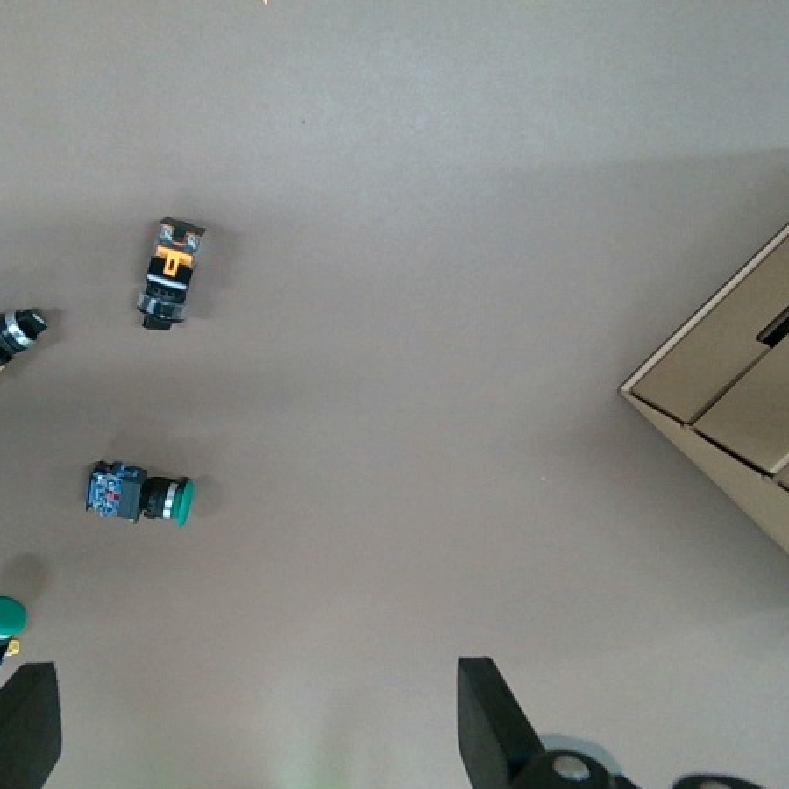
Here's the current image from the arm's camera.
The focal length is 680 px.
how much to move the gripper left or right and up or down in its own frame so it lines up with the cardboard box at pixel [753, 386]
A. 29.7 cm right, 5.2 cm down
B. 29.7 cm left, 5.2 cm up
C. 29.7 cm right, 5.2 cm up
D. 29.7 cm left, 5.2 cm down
C
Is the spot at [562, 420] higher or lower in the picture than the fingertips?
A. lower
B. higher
B
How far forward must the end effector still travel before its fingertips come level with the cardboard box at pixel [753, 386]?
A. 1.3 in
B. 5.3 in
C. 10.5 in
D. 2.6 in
C
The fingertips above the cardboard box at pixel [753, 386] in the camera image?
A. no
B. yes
A
